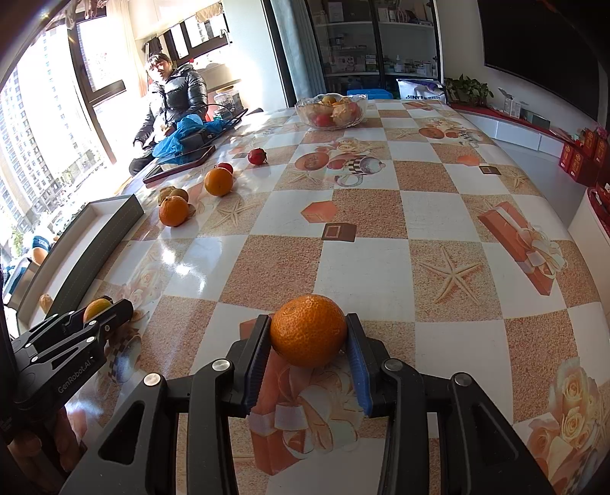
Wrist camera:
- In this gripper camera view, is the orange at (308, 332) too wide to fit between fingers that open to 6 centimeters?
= No
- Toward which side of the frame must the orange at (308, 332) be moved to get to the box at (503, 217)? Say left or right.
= right
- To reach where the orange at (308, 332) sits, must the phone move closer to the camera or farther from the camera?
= closer
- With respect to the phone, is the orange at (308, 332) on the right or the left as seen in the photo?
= right
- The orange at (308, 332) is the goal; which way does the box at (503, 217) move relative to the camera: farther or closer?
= closer
